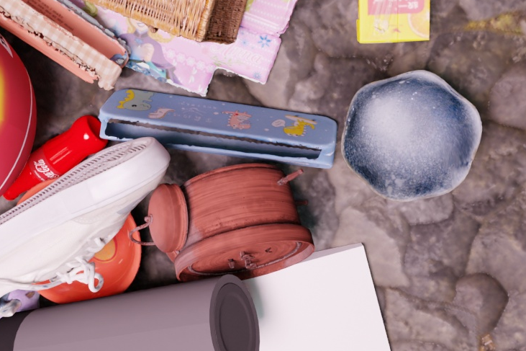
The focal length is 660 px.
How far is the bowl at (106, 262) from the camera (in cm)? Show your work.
Opposite edges: (24, 193), (129, 286)
Real size: about 13.5 cm
Apparent size = sqrt((129 - 24)^2 + (286 - 193)^2) = 140 px
Distance from the camera = focal length * real size / apparent size = 660 * 13.5 / 140 = 63.6 cm
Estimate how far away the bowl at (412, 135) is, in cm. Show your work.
Opposite edges: (342, 134), (482, 134)
Real size: about 11.8 cm
Apparent size = 482 - 342 = 140 px
Distance from the camera = focal length * real size / apparent size = 660 * 11.8 / 140 = 55.6 cm
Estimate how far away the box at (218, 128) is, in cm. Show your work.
Opposite edges: (99, 111), (337, 143)
Real size: about 21.1 cm
Apparent size = sqrt((337 - 99)^2 + (143 - 111)^2) = 240 px
Distance from the camera = focal length * real size / apparent size = 660 * 21.1 / 240 = 58.0 cm
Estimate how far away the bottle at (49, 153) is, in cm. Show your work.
Opposite edges: (3, 195), (99, 133)
Real size: about 10.9 cm
Apparent size = sqrt((99 - 3)^2 + (195 - 133)^2) = 114 px
Distance from the camera = focal length * real size / apparent size = 660 * 10.9 / 114 = 63.1 cm
